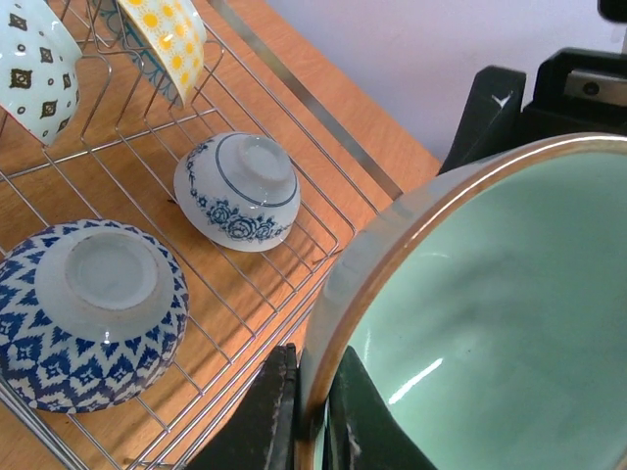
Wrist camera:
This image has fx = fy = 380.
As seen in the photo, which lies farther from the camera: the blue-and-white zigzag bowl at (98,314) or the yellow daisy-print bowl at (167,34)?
yellow daisy-print bowl
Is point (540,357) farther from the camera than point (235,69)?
No.
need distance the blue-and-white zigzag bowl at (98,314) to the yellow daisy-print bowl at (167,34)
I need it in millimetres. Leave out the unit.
210
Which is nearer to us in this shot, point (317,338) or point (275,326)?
point (317,338)
